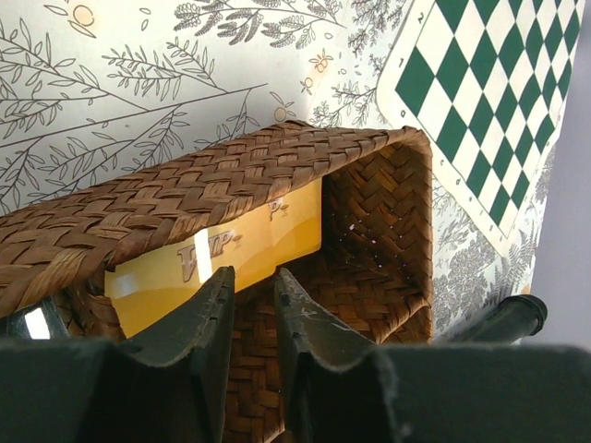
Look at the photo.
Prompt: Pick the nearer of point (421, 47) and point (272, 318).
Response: Point (272, 318)

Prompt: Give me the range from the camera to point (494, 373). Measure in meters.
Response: 0.034 metres

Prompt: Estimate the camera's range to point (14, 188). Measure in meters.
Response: 0.141 metres

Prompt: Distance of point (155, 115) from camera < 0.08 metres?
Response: No

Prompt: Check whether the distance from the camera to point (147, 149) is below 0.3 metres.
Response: Yes

